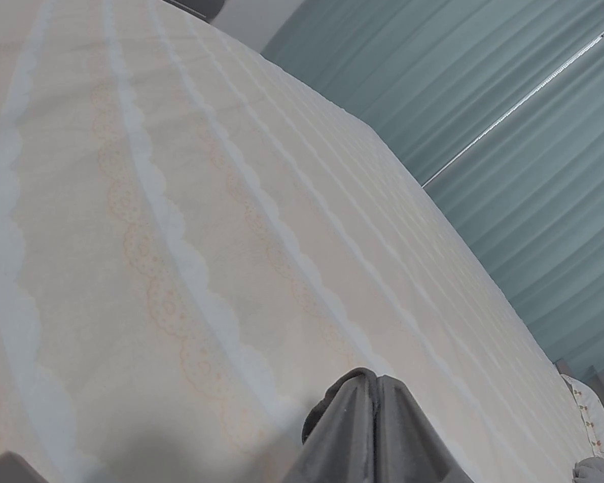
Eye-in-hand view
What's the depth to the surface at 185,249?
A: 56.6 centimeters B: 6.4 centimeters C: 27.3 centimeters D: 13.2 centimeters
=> D
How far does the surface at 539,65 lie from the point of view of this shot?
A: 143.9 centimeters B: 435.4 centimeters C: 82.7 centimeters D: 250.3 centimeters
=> C
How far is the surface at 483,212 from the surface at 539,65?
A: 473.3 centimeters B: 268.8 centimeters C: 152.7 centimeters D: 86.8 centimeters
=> D
